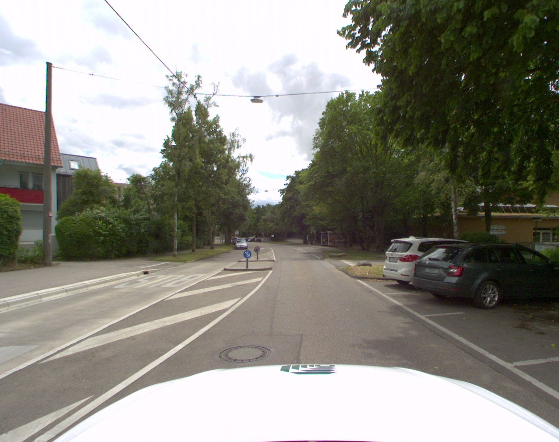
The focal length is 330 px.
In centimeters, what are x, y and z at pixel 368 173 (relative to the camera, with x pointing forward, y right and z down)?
(2474, 671, -349)

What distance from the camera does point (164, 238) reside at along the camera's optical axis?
3229 centimetres

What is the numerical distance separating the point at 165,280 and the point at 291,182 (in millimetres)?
62788

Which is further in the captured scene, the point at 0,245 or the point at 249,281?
the point at 0,245

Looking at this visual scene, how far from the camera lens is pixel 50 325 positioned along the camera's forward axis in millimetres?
6232

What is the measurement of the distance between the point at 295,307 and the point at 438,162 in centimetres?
1257

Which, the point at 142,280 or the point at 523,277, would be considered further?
the point at 142,280

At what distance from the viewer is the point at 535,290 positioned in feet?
24.1

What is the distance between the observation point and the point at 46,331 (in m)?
5.85

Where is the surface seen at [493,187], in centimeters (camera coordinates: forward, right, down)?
(2345, 1563, -243)

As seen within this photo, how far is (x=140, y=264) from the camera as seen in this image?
778 inches

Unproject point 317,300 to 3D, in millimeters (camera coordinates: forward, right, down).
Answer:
(8124, 973, 1939)

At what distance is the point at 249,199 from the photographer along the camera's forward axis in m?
60.5

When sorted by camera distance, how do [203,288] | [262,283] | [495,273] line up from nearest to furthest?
[495,273], [203,288], [262,283]

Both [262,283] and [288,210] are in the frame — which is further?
[288,210]

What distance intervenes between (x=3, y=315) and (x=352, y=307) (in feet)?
24.2

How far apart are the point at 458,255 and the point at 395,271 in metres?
2.92

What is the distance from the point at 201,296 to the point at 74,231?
46.2ft

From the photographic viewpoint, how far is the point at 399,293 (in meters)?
8.96

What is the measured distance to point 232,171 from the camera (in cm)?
3359

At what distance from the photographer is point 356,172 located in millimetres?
25551

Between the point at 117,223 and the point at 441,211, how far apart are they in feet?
85.2

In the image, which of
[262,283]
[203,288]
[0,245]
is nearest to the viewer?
[203,288]
